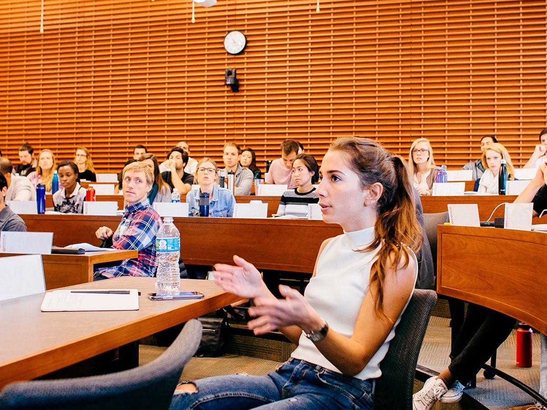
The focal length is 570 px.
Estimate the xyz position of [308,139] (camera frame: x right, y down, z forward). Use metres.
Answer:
(0.49, -0.91, 7.90)

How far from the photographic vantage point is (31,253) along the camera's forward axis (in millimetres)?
2615

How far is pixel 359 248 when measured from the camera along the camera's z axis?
1.63 metres

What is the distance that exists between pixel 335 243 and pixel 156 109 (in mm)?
7281

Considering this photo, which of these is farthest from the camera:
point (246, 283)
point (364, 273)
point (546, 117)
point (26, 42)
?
point (26, 42)

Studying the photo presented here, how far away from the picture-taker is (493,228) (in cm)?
245

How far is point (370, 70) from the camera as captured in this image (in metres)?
7.60

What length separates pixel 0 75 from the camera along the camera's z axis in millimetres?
9357

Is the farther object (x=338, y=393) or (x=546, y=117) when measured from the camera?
(x=546, y=117)

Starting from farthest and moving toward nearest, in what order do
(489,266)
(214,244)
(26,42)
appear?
1. (26,42)
2. (214,244)
3. (489,266)

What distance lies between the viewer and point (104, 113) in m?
8.82

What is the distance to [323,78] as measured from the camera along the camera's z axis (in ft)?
25.6

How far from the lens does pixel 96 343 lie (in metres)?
1.36

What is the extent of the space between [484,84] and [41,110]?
6646mm

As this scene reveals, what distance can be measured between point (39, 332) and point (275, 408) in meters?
0.59

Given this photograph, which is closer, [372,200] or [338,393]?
[338,393]

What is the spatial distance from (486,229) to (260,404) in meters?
1.47

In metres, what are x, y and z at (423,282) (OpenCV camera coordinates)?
(0.66, 0.34, 2.49)

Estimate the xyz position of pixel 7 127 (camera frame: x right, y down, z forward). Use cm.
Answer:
(-427, -125, 930)

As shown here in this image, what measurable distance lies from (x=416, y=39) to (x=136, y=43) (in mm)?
4159

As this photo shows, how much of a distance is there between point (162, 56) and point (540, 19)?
17.2ft

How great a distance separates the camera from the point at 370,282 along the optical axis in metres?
1.48

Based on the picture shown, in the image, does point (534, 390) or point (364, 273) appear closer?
point (364, 273)
